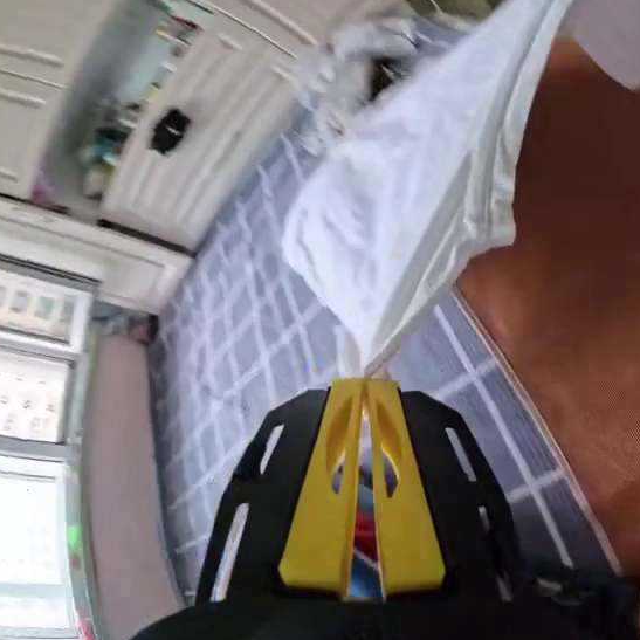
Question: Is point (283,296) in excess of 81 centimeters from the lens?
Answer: yes

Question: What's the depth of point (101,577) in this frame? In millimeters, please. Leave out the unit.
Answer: 1091

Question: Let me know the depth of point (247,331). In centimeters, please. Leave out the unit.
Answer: 134

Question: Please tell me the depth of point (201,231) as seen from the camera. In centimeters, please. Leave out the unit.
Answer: 197

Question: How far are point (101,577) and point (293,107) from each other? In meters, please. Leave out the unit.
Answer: 2.52

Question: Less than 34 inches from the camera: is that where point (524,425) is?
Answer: yes

